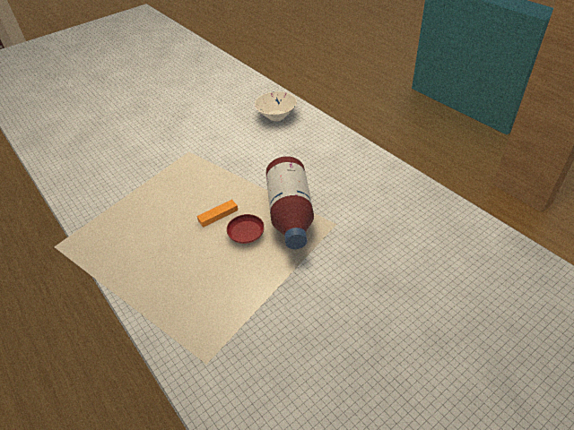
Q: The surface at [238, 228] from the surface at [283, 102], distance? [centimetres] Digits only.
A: 33
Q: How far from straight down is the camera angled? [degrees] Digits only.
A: 45
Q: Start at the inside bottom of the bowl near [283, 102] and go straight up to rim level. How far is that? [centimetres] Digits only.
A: 3
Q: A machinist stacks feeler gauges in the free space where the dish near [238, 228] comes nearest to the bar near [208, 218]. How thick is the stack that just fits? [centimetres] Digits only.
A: 2
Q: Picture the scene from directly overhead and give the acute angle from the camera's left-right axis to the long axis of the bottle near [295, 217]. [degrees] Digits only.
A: 84
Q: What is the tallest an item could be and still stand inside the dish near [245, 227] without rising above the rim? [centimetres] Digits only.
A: 1
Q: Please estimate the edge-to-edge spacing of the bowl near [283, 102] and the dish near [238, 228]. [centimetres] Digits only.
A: 24
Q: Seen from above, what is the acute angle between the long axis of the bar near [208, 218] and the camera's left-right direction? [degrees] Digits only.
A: 34
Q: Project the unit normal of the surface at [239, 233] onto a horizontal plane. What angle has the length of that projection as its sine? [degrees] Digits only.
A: 0
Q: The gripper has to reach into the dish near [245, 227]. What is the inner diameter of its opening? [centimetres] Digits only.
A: 5
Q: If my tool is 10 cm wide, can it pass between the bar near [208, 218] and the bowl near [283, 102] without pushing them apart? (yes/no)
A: Yes
